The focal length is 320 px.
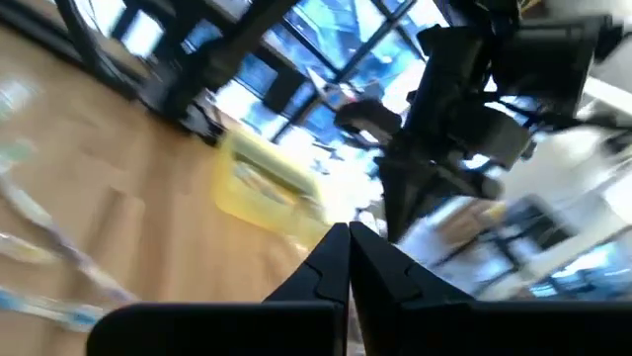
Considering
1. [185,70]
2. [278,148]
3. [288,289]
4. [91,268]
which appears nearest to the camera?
[288,289]

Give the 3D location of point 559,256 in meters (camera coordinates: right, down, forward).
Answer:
(2.422, 0.809, 3.240)

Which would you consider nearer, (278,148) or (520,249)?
(278,148)

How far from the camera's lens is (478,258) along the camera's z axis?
3540 millimetres

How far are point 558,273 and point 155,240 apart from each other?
3.953 m

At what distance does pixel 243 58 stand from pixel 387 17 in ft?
10.838

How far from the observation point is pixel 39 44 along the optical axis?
1.548ft

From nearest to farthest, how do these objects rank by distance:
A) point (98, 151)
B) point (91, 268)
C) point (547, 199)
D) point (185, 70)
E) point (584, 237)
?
point (91, 268), point (98, 151), point (185, 70), point (584, 237), point (547, 199)

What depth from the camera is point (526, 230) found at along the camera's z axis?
3.421 metres

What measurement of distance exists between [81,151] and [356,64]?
3.483 m

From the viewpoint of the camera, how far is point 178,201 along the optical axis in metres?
0.465

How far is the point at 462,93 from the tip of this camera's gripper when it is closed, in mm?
226

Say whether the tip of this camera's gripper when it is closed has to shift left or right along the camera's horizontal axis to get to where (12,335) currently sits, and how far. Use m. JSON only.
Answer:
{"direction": "left", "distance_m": 0.245}

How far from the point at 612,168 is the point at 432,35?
4.278m

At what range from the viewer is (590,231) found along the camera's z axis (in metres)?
3.223

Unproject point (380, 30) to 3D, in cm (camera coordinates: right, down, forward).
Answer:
(62.5, -158.0, 342.5)

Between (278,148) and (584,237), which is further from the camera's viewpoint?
(584,237)

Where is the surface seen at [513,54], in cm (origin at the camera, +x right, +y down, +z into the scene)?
(15.9, -10.2, 26.3)

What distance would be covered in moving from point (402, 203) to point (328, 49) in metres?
3.540

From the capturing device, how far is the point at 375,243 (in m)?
0.085

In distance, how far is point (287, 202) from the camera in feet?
2.283

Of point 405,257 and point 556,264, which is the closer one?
point 405,257

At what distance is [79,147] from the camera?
1.321 ft

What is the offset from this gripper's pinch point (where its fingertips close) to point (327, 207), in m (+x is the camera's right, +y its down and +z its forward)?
(0.000, 0.046, 0.583)

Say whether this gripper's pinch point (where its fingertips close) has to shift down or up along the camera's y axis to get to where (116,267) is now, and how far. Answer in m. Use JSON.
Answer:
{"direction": "down", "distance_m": 0.076}

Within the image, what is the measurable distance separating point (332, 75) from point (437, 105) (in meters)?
3.529

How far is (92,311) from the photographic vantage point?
286 millimetres
